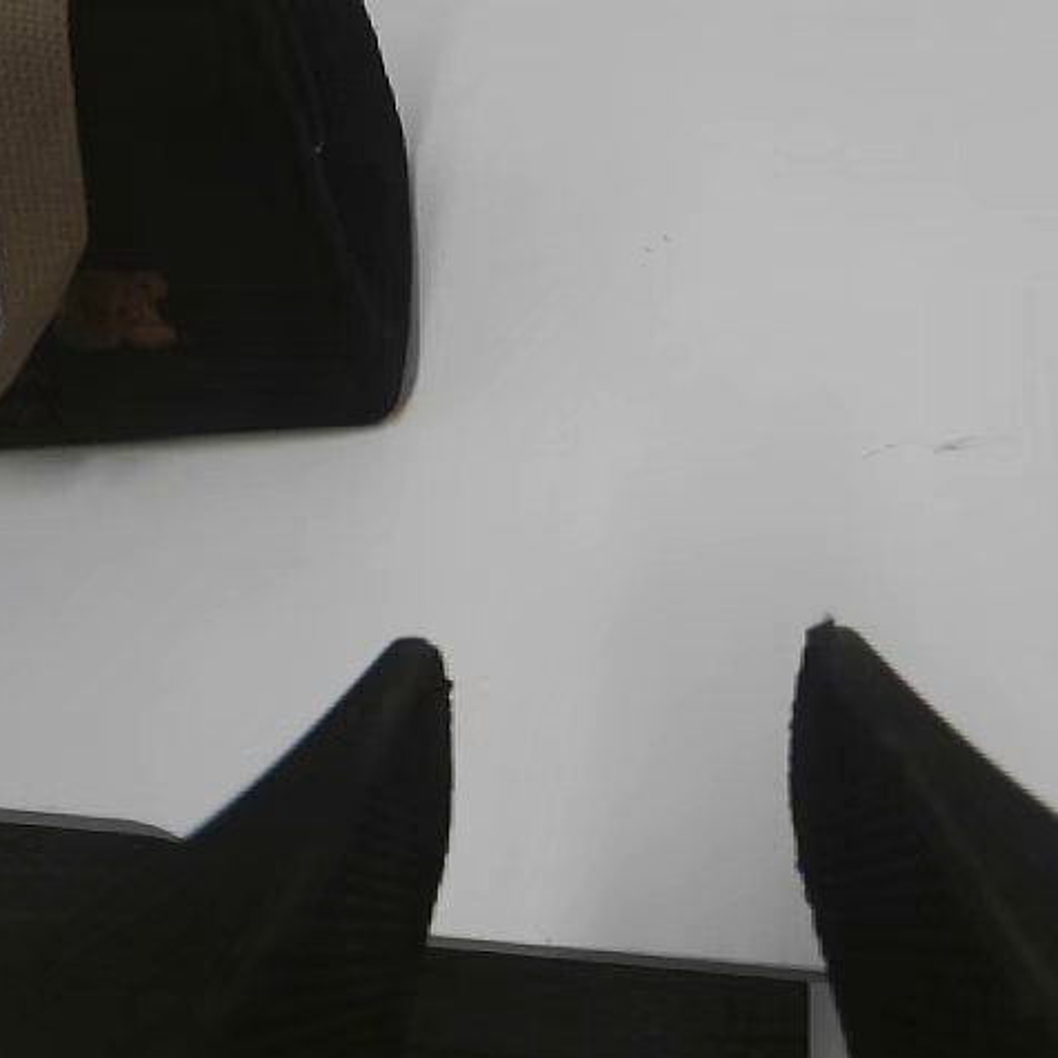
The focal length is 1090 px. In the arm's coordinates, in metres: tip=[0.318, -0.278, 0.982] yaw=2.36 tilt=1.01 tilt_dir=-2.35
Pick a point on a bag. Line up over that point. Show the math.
Bag: pixel (223, 243)
Spot straight below the gripper: (628, 1028)
Offset right in the image: about -0.118 m
Offset up in the image: about 0.201 m
Image right, in the arm's axes = (cos(yaw), sin(yaw)) = (cos(2.36), sin(2.36)) = (-0.710, 0.704)
Image up, in the arm's axes = (-sin(yaw), cos(yaw)) = (-0.704, -0.710)
Move = offset right * image right + offset up * image up = -0.118 * (-0.710, 0.704) + 0.201 * (-0.704, -0.710) = (-0.058, -0.226) m
Goal = tip + move = (0.318, -0.278) + (-0.058, -0.226) = (0.260, -0.504) m
Distance to move = sqrt((-0.058)^2 + (-0.226)^2) = 0.233 m
Lined up before moving (within 0.02 m)? 0.233 >= 0.02, so no
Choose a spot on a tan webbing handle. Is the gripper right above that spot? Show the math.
Tan webbing handle: pixel (16, 61)
Spot straight below the gripper: (628, 1028)
Offset right in the image: about -0.146 m
Offset up in the image: about 0.196 m
Image right, in the arm's axes = (cos(yaw), sin(yaw)) = (cos(2.36), sin(2.36)) = (-0.710, 0.704)
Image up, in the arm's axes = (-sin(yaw), cos(yaw)) = (-0.704, -0.710)
Move = offset right * image right + offset up * image up = -0.146 * (-0.710, 0.704) + 0.196 * (-0.704, -0.710) = (-0.034, -0.242) m
Goal = tip + move = (0.318, -0.278) + (-0.034, -0.242) = (0.284, -0.520) m
Distance to move = sqrt((-0.034)^2 + (-0.242)^2) = 0.244 m
Lined up (within 0.02 m)? 0.244 >= 0.02, so no
